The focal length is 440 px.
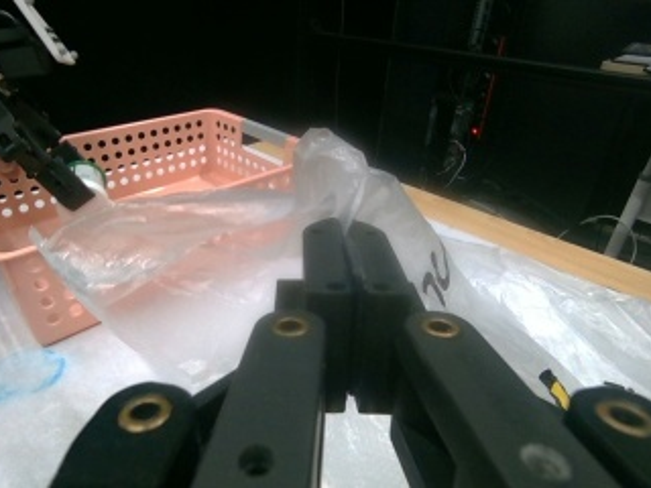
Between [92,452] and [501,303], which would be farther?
[501,303]

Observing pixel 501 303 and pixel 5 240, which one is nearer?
pixel 501 303

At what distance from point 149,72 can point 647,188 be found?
1.488 metres

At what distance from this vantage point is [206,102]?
125.2cm

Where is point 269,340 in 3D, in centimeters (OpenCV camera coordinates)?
(-0.9, 1.5, 6.8)

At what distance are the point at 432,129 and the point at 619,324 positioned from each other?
1.604 m

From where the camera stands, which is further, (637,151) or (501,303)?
(637,151)

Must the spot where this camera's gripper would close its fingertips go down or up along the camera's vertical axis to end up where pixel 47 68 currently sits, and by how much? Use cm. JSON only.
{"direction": "up", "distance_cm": 13.5}

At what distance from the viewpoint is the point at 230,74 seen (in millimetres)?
1291

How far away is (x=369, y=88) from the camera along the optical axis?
5.004 ft

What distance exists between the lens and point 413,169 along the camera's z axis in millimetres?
1774

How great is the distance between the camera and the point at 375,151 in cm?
167.4

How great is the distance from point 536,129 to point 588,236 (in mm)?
453

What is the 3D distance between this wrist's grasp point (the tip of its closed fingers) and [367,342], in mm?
35

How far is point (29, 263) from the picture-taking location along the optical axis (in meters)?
0.266

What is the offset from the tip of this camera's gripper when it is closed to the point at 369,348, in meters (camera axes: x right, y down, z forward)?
(0.004, 0.012, -0.033)

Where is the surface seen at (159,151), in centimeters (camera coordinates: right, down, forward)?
(-19.6, -10.9, 51.2)

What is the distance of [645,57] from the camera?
1071 mm

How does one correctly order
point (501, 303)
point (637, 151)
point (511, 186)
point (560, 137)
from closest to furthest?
point (501, 303) < point (637, 151) < point (560, 137) < point (511, 186)

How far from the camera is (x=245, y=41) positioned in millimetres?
1296

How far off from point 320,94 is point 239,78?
0.285m

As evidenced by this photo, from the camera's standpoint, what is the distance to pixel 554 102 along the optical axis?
165.6cm

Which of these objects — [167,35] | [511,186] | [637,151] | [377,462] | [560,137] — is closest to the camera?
[377,462]

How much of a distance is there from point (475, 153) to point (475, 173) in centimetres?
9.2

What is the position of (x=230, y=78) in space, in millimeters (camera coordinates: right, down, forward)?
(-281, -491, 1294)

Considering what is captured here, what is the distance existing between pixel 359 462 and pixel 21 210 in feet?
1.335

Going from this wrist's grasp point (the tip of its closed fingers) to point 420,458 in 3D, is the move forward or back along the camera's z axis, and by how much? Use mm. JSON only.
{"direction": "back", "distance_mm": 42}
